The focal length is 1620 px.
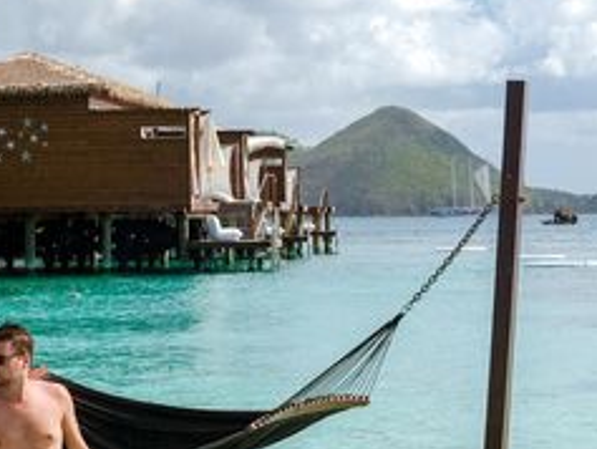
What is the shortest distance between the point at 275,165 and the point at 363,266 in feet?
20.0

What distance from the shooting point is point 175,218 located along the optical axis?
39578 mm

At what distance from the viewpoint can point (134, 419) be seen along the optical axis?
804cm

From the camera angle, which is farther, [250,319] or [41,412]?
[250,319]

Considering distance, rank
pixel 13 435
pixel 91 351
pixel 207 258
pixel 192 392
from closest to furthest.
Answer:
pixel 13 435, pixel 192 392, pixel 91 351, pixel 207 258

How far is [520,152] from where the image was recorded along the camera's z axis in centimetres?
775

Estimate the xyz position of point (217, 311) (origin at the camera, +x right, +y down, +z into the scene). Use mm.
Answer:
(-1304, 1405, 26144)

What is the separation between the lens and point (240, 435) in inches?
307

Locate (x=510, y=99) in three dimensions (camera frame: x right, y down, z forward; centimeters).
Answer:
(100, -59, 776)

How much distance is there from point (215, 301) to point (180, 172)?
754 cm

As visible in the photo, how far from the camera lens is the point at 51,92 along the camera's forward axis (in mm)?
34753

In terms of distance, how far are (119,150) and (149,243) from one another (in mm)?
4726

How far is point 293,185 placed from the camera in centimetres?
5746

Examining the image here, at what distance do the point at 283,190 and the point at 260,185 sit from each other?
250 centimetres

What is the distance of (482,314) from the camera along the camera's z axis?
27481 millimetres

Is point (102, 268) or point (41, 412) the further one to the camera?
point (102, 268)

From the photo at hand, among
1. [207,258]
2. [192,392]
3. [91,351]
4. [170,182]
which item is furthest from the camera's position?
[207,258]

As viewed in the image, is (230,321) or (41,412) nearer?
(41,412)

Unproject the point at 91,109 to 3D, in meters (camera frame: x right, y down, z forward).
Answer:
(-4.50, -2.50, 35.15)

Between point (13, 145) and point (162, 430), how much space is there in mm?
28176

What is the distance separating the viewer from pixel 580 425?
44.7 ft

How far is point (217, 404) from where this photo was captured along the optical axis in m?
14.6

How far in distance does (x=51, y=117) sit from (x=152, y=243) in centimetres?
566
